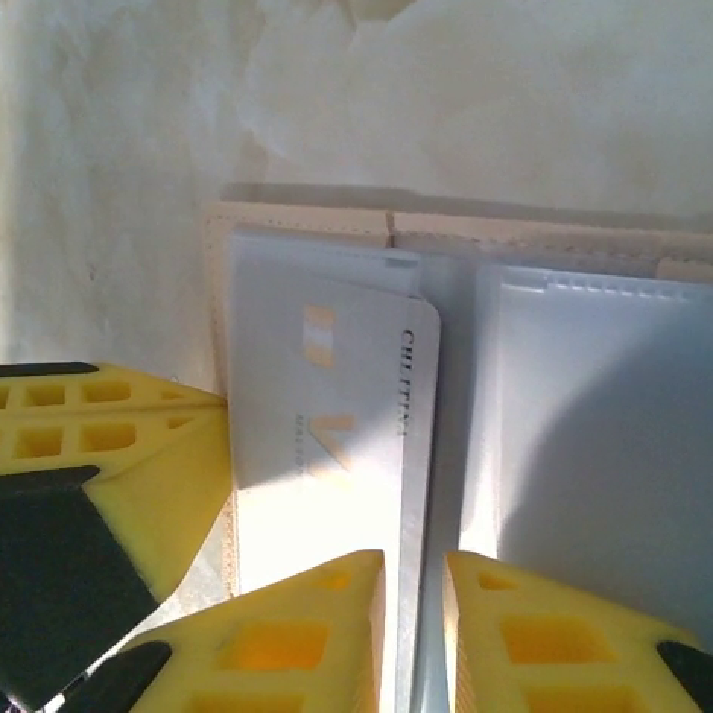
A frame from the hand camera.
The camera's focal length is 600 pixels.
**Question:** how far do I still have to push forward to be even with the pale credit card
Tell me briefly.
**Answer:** 1.3 in from the fingertips.

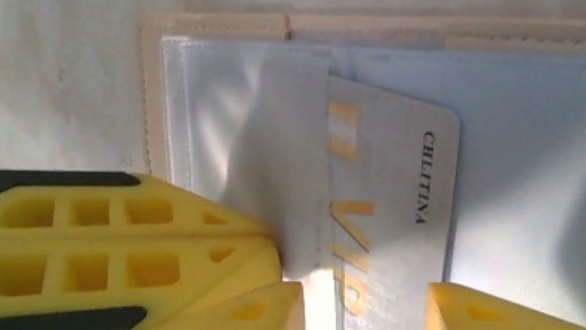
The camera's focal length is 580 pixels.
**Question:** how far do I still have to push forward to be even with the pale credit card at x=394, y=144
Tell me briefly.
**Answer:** 1.3 in from the fingertips.

